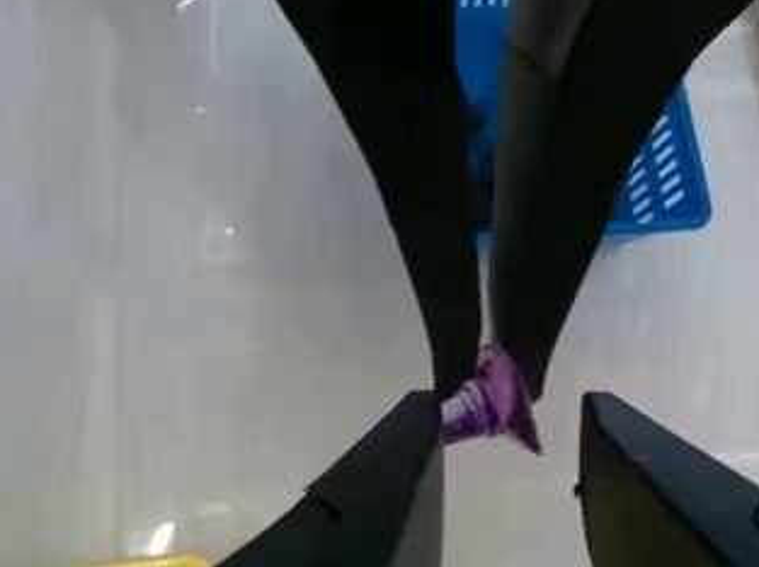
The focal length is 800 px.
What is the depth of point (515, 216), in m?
0.111
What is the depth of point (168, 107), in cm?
36.2
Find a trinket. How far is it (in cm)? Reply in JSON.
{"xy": [488, 398], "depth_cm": 12.2}
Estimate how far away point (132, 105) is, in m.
0.359
